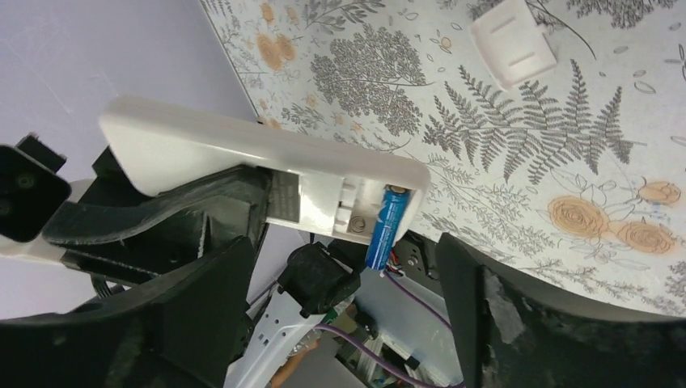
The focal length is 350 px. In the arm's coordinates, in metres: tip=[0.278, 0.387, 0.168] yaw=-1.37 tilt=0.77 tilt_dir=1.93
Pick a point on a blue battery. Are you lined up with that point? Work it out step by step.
Blue battery: at (396, 196)
Going straight down, the gripper lands at: (371, 215)
Gap right in the image ≈ 0.008 m
Gap up in the image ≈ 0.019 m
Image right, in the arm's axes = (cos(yaw), sin(yaw)) = (cos(-1.37), sin(-1.37)) = (0.199, -0.980)
Image up, in the arm's axes = (-sin(yaw), cos(yaw)) = (0.980, 0.199)
Move = gap right * image right + gap up * image up = 0.008 * (0.199, -0.980) + 0.019 * (0.980, 0.199) = (0.020, -0.004) m
New position = tip + move = (0.278, 0.387) + (0.020, -0.004) = (0.298, 0.383) m
Length of the move = sqrt(0.020^2 + (-0.004)^2) = 0.02040 m
Lined up (within 0.02 m)? 0.02040 >= 0.02, so no
